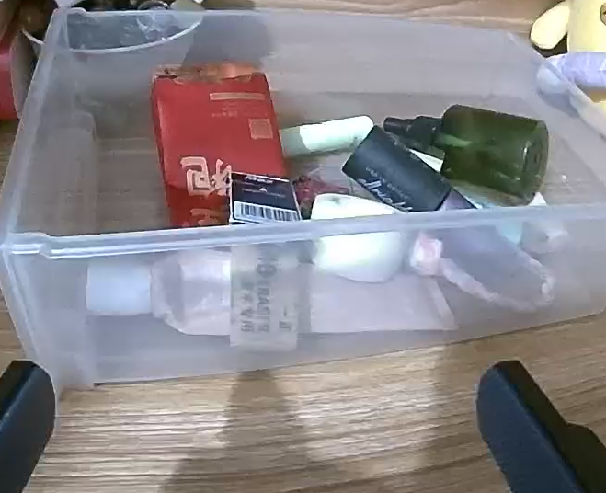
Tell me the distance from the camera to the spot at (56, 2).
0.262 m

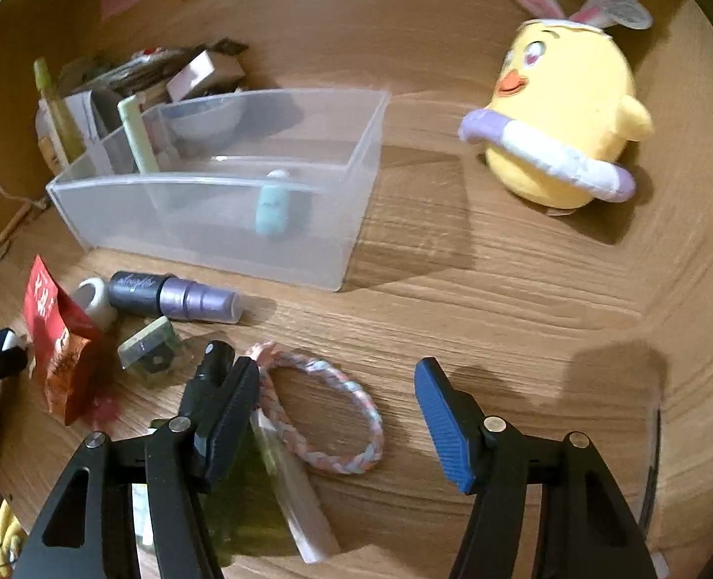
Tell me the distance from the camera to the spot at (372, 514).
0.102 m

